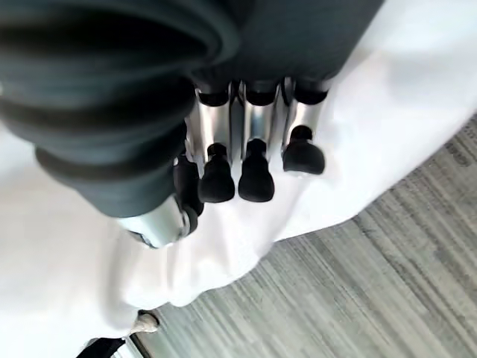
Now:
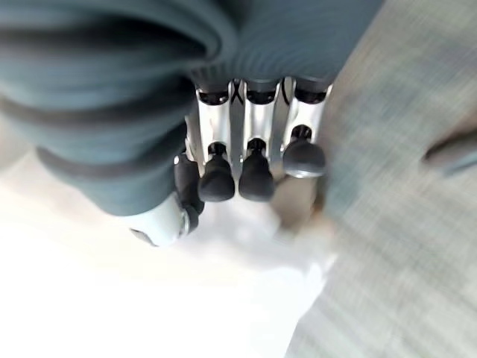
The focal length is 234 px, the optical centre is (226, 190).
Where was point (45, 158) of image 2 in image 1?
on the gripper
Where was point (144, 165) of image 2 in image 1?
on the gripper
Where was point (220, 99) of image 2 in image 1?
on the gripper
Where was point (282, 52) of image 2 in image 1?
on the gripper
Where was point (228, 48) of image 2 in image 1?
on the gripper
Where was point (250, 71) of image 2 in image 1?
on the gripper
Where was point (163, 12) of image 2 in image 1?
on the gripper
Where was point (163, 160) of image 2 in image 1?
on the gripper
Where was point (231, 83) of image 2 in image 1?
on the gripper
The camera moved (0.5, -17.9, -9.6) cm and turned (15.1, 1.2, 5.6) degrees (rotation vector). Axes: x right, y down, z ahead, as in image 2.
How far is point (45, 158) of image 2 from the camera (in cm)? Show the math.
In image 1: it moves with the camera, so can't triangulate
Estimated depth ~ 6.0 cm
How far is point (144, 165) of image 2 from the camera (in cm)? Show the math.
In image 1: it moves with the camera, so can't triangulate
Estimated depth ~ 6.3 cm
